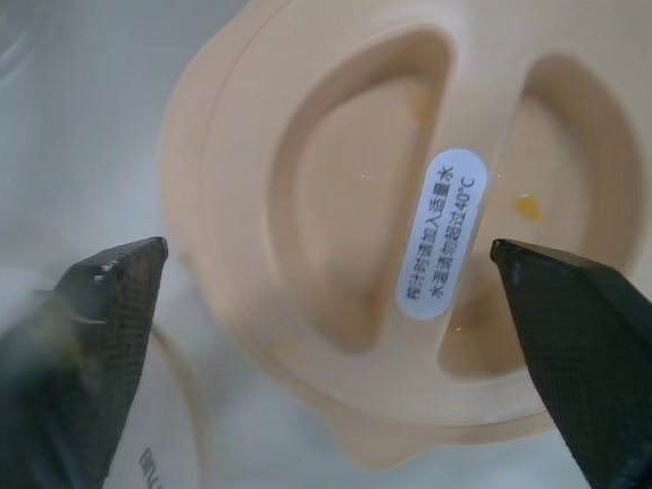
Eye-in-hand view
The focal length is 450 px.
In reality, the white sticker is 1.3 cm wide.
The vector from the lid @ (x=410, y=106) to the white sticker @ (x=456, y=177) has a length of 2.1 cm.
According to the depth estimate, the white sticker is 9.5 cm from the camera.
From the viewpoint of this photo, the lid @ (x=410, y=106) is 10.3 cm away.
